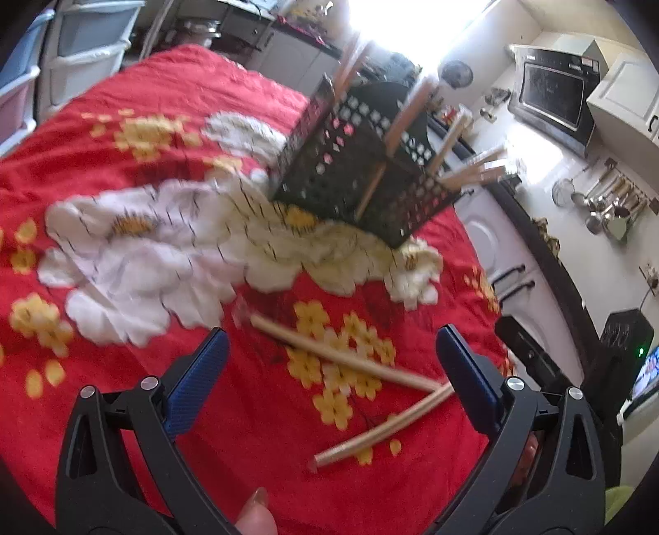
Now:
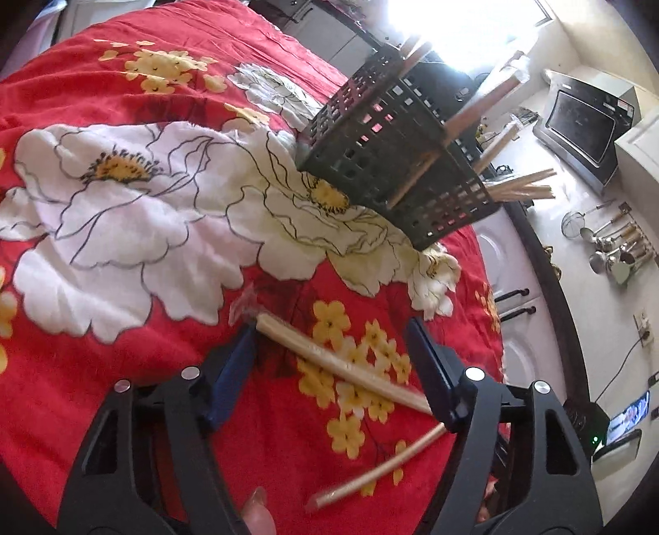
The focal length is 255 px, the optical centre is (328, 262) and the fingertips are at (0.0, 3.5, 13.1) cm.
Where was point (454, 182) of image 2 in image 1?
[407, 184]
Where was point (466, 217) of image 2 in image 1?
[431, 211]
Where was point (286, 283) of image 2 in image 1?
[270, 292]
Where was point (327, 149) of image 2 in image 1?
[291, 180]
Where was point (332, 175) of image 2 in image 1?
[300, 200]
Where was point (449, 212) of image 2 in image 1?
[411, 210]
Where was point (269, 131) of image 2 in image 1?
[241, 175]
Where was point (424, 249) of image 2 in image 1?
[400, 246]
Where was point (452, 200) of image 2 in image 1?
[412, 200]
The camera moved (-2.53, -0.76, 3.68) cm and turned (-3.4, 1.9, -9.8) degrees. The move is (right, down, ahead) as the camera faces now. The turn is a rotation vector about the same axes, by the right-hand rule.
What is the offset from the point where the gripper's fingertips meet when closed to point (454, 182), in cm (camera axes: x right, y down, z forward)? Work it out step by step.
Match in image 1: (407, 184)
Lens distortion: too large to triangulate
Depth ≈ 19.1 cm
Right of the camera ≈ 10.7 cm
Down from the camera ≈ -6.9 cm
Offset = (right, down, depth) − fingertips = (10.7, -6.9, 19.1) − (0.0, 3.5, 13.1) = (10.7, -10.4, 6.0) cm
Is that point where the fingertips would close? no
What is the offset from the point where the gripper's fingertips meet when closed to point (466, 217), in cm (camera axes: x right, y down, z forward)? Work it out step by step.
Match in image 1: (431, 211)
Lens distortion: too large to triangulate
Depth ≈ 22.8 cm
Right of the camera ≈ 14.0 cm
Down from the camera ≈ -4.5 cm
Offset = (right, down, depth) − fingertips = (14.0, -4.5, 22.8) − (0.0, 3.5, 13.1) = (14.0, -8.0, 9.7) cm
Is that point where the fingertips would close? no
